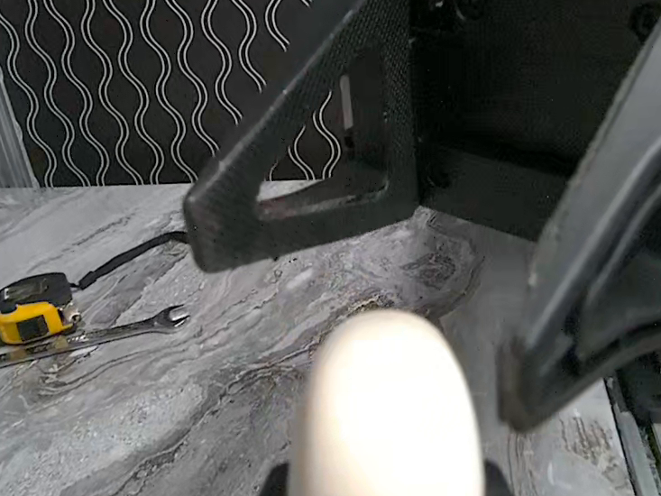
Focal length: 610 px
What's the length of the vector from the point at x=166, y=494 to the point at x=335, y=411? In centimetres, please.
My estimate is 36.1 centimetres.

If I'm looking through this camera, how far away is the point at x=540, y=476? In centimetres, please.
About 36.0 centimetres from the camera.

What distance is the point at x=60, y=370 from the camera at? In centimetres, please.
Close to 51.8 centimetres.

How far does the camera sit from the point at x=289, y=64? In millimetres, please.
The depth is 123 millimetres.

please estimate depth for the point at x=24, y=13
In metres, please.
Roughly 0.807 metres.

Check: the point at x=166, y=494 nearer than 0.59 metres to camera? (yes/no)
Yes.

